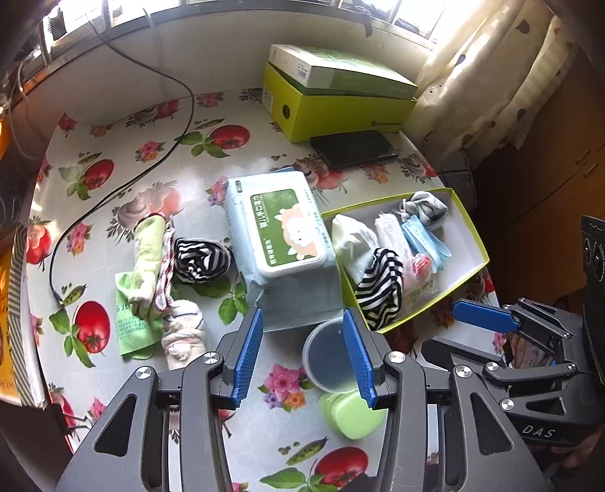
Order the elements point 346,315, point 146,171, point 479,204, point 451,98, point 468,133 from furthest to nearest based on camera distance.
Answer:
point 479,204 → point 468,133 → point 451,98 → point 146,171 → point 346,315

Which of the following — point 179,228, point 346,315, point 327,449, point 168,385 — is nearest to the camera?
point 168,385

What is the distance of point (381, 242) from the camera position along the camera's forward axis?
0.949 ft

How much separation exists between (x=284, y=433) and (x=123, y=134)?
1.794 ft

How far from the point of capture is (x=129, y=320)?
0.668ft

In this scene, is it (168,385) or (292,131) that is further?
(292,131)

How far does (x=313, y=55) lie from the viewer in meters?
0.26

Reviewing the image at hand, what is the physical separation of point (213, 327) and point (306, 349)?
110 mm

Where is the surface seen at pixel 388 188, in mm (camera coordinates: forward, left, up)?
(361, -148, 111)

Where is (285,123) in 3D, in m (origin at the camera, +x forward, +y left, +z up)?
(0.344, 0.026, 0.218)

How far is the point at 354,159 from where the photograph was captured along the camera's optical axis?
359 millimetres

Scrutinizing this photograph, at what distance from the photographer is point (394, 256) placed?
253 millimetres

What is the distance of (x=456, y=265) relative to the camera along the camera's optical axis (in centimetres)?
32.7

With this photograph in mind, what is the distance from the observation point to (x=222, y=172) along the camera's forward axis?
0.31 meters

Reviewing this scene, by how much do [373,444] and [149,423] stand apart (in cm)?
28.2

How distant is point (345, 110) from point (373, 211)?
7.22 inches

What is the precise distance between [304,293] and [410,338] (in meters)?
0.17

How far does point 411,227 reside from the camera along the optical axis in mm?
296

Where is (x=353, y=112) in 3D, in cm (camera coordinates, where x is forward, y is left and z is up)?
(34.1, -9.0, 24.4)

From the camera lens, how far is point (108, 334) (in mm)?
197

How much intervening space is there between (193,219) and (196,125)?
20.5 cm

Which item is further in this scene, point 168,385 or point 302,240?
point 302,240

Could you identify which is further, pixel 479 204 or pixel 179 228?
pixel 479 204
